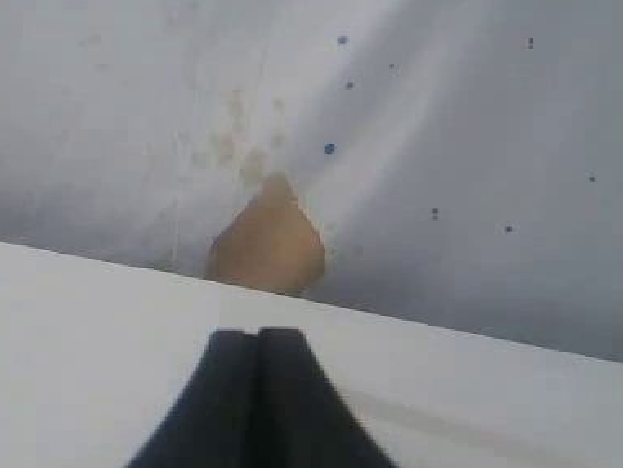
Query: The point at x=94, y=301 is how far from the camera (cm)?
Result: ~67.6 cm
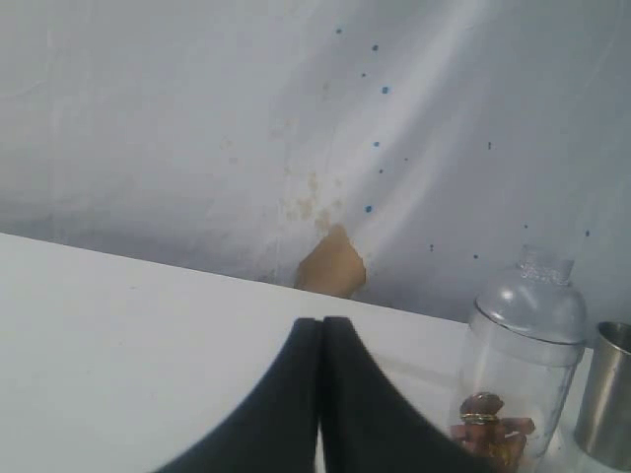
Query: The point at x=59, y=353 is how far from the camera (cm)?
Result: ~50.6 cm
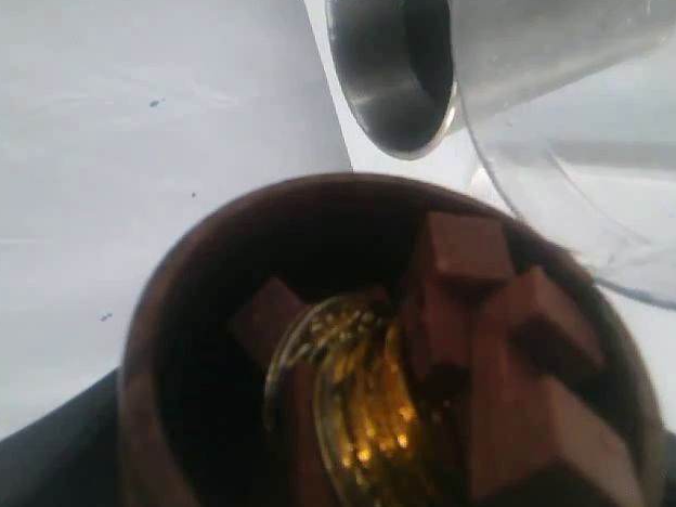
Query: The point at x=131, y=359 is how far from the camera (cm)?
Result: ~7.2 cm
